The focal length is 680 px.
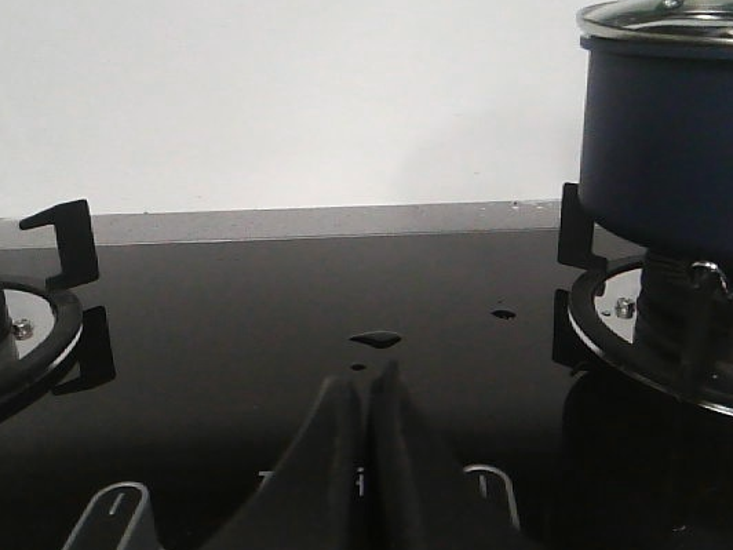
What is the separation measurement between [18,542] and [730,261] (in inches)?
10.81

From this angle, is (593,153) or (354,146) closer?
(593,153)

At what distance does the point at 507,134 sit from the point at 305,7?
0.635ft

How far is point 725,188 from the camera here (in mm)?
254

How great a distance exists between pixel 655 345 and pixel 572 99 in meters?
0.293

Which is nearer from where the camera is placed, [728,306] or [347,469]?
[347,469]

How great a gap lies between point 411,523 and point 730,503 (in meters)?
0.211

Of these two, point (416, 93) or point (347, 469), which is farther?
point (416, 93)

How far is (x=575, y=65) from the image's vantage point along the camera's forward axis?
540 millimetres

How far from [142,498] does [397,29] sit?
433 mm

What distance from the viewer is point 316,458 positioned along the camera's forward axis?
0.086 metres

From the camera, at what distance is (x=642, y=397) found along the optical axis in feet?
0.976

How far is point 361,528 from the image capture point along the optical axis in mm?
103

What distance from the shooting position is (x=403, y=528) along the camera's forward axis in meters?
0.073

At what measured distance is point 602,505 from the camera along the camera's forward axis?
0.242 m

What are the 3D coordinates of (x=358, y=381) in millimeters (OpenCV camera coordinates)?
(-4, 49, 321)

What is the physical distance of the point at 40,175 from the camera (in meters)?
0.572

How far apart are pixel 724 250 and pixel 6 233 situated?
1.677 feet

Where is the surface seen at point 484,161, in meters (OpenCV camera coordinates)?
(0.100, -0.096, 0.571)

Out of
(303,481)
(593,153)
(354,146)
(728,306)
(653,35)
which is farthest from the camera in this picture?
(354,146)

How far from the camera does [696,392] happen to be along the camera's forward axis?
290 millimetres

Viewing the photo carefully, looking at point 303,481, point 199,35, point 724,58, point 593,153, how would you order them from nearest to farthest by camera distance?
point 303,481, point 724,58, point 593,153, point 199,35

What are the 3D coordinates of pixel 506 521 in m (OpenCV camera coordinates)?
(0.015, 0.026, 0.075)
